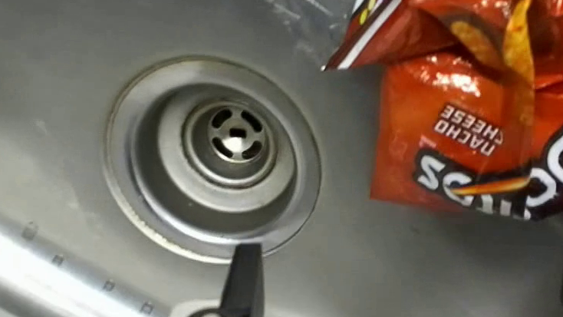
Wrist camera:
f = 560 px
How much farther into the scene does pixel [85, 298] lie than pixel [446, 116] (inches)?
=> 4.0in
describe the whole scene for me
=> the camera is looking down into a grey metal sink with a round drain left of center. shiny red nacho cheese chip packaging lies on the right, with its lettering upside down. a dark part, probably the gripper's, pokes in from the bottom edge.
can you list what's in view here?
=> a metal sink with a drain, some red nacho cheese chip packaging, and a dark gripper part at the bottom edge.
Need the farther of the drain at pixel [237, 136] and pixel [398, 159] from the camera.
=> the drain at pixel [237, 136]
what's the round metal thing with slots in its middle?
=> it's a sink drain with a strainer in it.
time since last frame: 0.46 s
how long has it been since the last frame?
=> 0.46 s
